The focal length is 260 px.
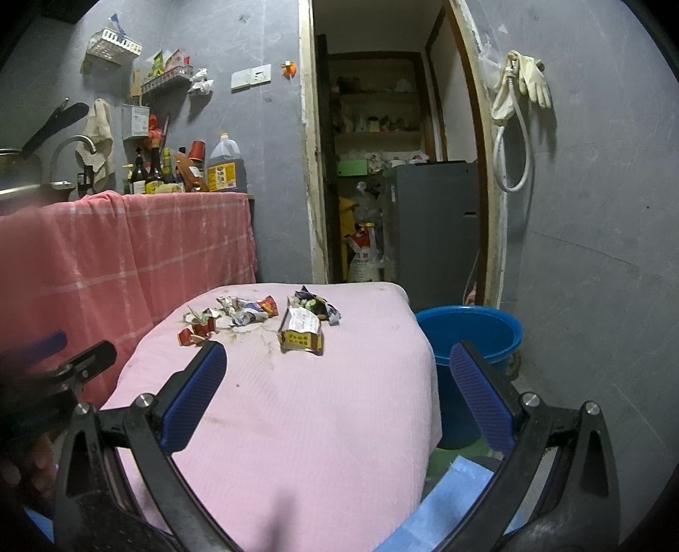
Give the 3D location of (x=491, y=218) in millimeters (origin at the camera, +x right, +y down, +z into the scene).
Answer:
(625, -203, 893)

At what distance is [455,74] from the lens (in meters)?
1.232

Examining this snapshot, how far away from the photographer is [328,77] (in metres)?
1.823

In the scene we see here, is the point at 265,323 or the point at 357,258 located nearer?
the point at 265,323

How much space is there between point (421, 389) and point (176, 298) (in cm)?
51.7

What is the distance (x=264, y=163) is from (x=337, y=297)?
654 mm

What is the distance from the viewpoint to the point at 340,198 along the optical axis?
1846 millimetres

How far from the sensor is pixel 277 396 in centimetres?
23.6

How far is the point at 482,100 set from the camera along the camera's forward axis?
762mm

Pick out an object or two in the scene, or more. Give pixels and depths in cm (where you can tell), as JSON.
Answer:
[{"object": "blue bucket", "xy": [469, 336]}, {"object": "grey appliance", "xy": [432, 224], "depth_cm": 125.0}]

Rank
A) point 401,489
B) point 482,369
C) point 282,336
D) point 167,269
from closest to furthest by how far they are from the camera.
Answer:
1. point 482,369
2. point 401,489
3. point 282,336
4. point 167,269

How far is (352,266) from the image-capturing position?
1.903 metres

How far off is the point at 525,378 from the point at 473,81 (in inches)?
49.28

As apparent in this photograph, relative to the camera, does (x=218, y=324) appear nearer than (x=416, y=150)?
Yes

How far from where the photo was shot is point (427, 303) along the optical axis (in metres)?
1.369

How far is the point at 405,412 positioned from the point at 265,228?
2.809 ft

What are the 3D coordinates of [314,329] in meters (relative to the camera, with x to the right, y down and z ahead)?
(-0.026, 0.074, 0.319)

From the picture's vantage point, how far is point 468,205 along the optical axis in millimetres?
1221
